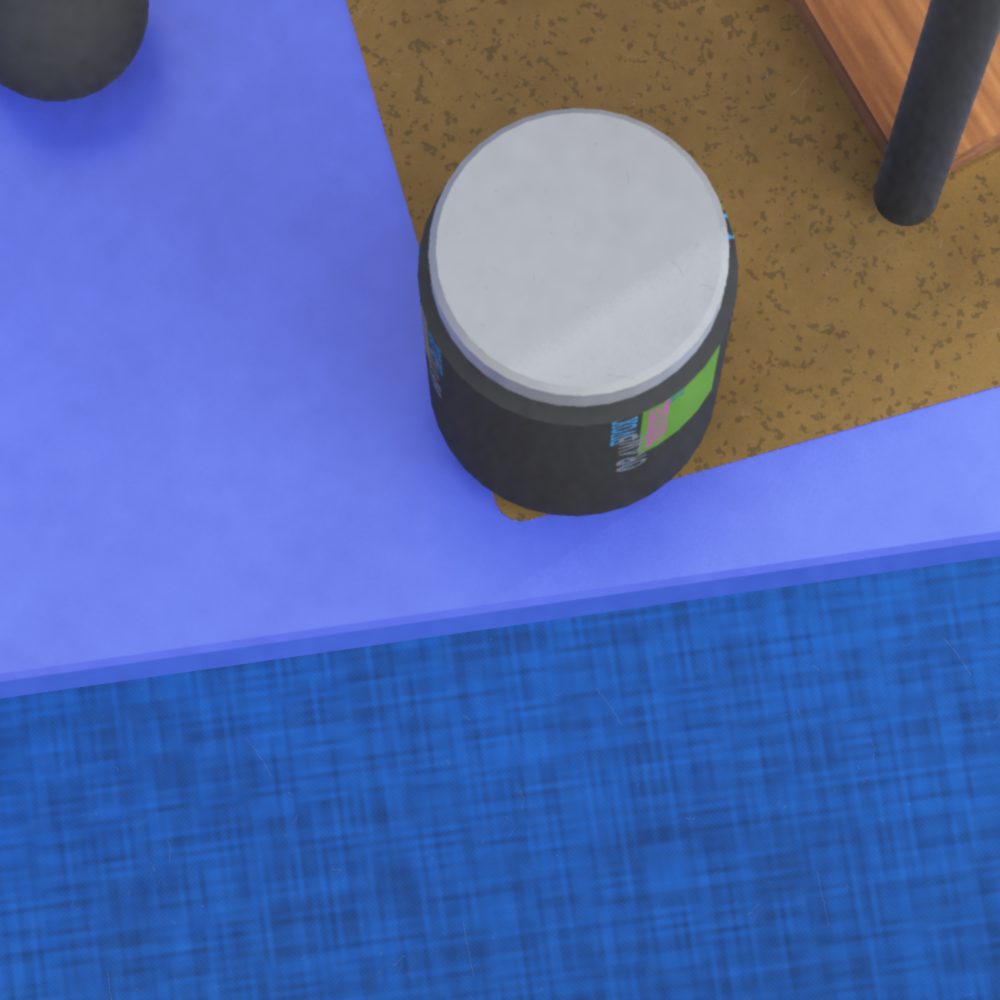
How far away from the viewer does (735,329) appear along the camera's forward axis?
41.78 inches

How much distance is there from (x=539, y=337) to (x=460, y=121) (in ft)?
0.563

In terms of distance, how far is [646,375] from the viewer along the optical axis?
0.922 m

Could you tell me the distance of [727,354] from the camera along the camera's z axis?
1060mm

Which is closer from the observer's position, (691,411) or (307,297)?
(691,411)

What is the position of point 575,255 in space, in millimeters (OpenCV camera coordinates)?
(20, -65, 929)

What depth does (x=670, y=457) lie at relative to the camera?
101.3cm

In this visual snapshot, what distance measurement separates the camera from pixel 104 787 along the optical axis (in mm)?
1956

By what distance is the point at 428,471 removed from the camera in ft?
3.453

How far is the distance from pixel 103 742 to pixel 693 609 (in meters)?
0.339

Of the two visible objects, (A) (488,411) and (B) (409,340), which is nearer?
(A) (488,411)

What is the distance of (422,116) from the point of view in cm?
107.8

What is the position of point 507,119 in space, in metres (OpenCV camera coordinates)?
(0.002, -0.117, 1.077)

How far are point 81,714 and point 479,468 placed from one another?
0.975 m

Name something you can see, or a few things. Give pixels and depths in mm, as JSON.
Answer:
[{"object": "jar", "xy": [576, 310], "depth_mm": 925}]

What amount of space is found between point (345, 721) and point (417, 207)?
91.9 cm

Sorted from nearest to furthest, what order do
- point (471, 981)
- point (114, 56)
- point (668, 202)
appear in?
point (668, 202)
point (114, 56)
point (471, 981)

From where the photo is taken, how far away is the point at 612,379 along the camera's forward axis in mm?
921
